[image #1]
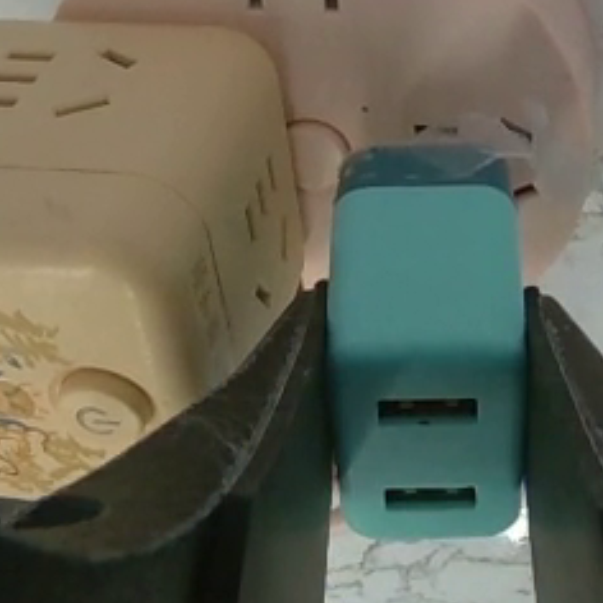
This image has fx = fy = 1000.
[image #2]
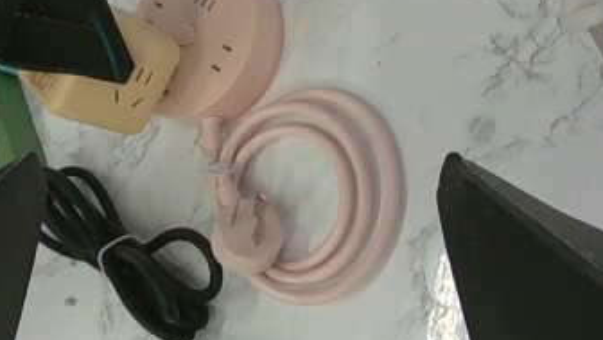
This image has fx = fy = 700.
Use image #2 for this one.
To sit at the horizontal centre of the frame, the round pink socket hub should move right.
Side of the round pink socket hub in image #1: right.
